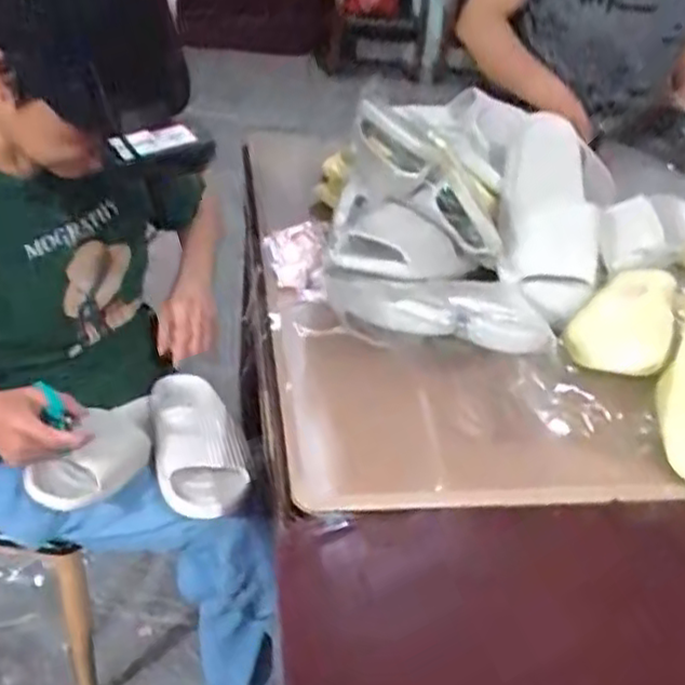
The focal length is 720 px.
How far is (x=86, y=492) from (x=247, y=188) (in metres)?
0.824

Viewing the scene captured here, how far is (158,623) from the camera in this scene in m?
1.367

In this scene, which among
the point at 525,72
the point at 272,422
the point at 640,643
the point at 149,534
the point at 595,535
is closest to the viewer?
the point at 640,643

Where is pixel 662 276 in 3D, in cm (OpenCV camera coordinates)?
(39.6, -8.2, 89.2)

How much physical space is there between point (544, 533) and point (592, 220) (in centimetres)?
43.4

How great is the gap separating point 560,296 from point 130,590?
3.342ft

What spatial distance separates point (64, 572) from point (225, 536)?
2.112 feet

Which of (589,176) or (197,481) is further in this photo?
(589,176)

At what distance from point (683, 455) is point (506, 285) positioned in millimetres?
297

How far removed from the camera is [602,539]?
2.041 feet

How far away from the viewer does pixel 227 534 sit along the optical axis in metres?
0.837

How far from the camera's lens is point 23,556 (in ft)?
4.398

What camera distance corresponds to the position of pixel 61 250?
852 millimetres

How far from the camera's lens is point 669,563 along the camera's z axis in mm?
610

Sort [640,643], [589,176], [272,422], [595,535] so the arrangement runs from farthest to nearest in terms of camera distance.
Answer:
[589,176] → [272,422] → [595,535] → [640,643]

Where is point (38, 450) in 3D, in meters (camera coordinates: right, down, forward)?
(-0.303, 0.107, 0.720)

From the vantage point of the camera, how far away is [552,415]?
691mm

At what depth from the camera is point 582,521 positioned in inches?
24.92

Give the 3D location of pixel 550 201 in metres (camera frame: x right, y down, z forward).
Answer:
(0.263, -0.178, 0.913)

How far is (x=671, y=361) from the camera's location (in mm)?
761

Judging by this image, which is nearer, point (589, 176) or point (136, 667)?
point (589, 176)

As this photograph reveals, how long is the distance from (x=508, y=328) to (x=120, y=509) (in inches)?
19.67

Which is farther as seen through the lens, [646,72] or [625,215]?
[646,72]
